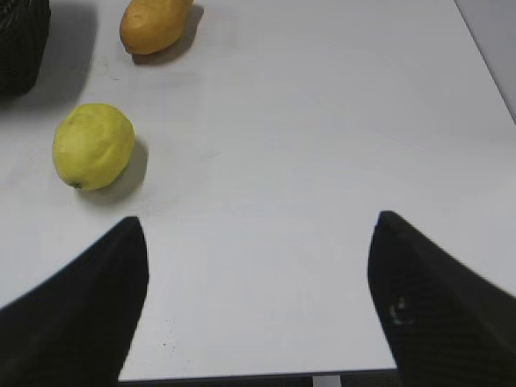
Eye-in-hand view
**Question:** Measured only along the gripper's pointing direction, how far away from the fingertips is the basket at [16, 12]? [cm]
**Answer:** 28.6 centimeters from the fingertips.

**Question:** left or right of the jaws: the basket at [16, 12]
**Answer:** Left!

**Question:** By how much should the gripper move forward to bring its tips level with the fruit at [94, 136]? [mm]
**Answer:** Still 217 millimeters.

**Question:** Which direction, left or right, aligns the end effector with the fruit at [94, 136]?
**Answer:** Pretty sure it's left.

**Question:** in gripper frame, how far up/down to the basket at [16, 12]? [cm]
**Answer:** It's 3.5 centimeters up in the gripper's frame.

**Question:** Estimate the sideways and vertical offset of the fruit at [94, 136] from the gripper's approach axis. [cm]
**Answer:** Move the gripper 12.6 centimeters left and 4.9 centimeters down.

